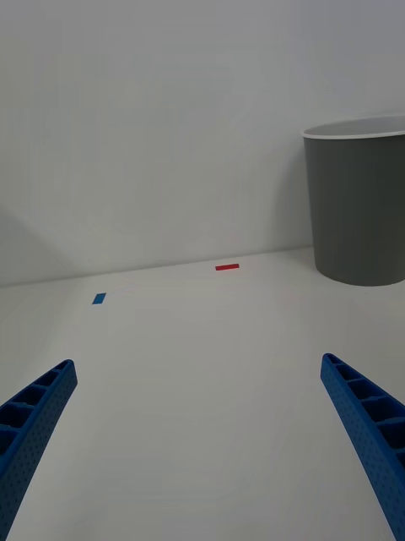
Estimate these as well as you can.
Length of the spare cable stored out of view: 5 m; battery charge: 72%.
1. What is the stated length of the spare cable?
The stated length of the spare cable is 5 m.
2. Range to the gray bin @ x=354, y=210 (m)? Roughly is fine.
Looks like 0.45 m.
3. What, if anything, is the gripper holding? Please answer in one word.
Nothing
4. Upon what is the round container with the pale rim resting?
The container is resting on a plain white surface.
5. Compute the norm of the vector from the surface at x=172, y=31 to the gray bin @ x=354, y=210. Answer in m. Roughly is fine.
approx 0.38 m
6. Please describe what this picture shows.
The picture shows two blue gripper fingers above a white surface bearing a small blue mark, a small red mark and a dark gray container, with a pale wall behind.
